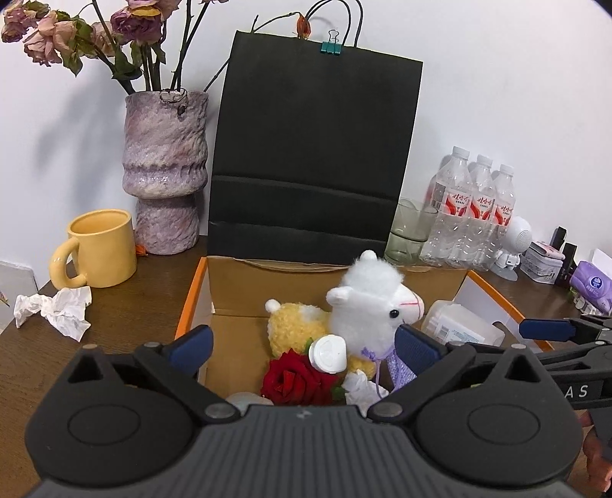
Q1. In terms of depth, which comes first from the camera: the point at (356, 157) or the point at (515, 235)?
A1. The point at (356, 157).

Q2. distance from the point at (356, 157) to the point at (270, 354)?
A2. About 0.261 metres.

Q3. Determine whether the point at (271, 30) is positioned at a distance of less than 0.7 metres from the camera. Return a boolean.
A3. True

